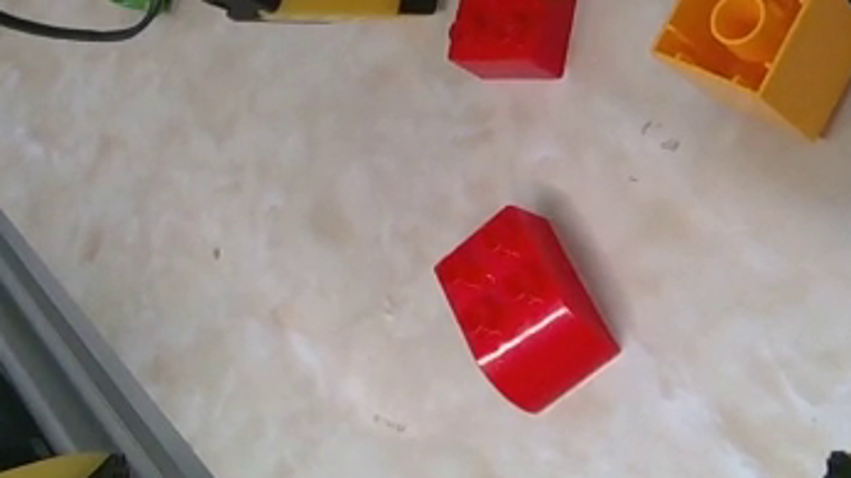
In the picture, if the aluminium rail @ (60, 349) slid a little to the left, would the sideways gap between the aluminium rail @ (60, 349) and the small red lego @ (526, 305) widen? yes
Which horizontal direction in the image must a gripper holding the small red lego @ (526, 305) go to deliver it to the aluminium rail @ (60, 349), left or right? left
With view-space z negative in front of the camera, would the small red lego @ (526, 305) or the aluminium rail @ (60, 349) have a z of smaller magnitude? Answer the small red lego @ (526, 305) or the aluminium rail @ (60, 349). the small red lego
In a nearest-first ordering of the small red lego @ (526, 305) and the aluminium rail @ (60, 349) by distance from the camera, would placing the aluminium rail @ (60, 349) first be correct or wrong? wrong
